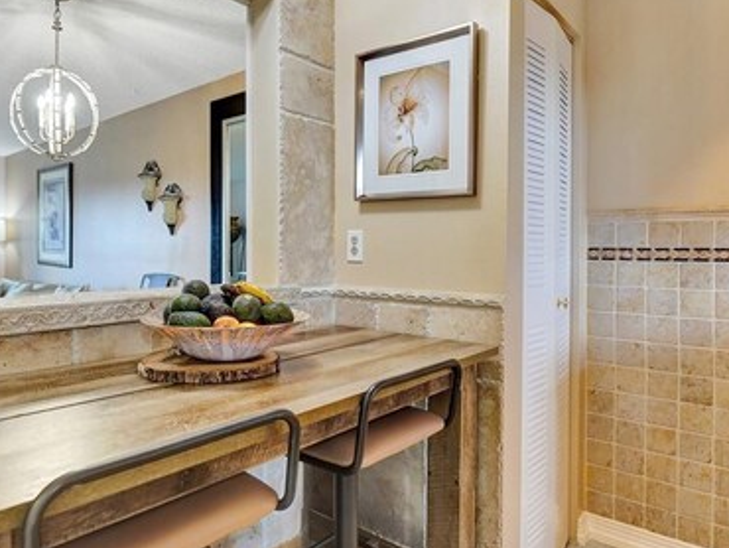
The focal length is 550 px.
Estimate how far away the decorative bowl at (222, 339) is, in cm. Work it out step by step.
Edges: (141, 324), (305, 320)
Actual size ≈ 37.4 cm
Size in pixels = √((305 - 141)² + (324 - 320)²) = 164 px
Depth = focal length · actual size / size in pixels = 550 · 37.4 / 164 = 125.4 cm
